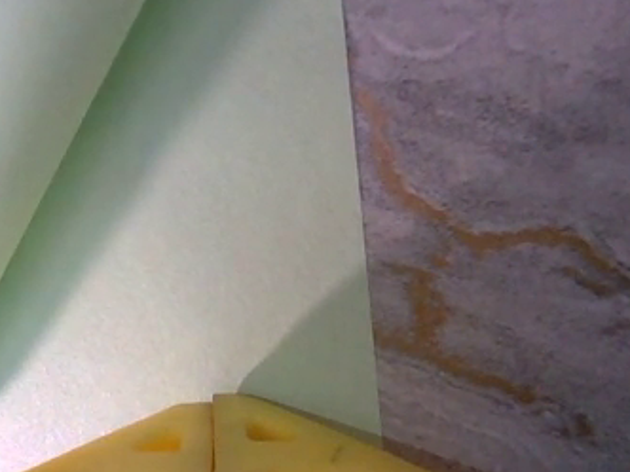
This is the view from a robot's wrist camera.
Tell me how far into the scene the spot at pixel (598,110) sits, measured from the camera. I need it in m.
0.063

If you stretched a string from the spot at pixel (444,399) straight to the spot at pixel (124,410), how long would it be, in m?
0.046

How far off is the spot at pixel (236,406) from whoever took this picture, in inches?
3.5

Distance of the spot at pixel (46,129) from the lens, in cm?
8.0

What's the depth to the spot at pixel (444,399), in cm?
8.1

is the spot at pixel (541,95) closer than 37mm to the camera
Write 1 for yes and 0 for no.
0

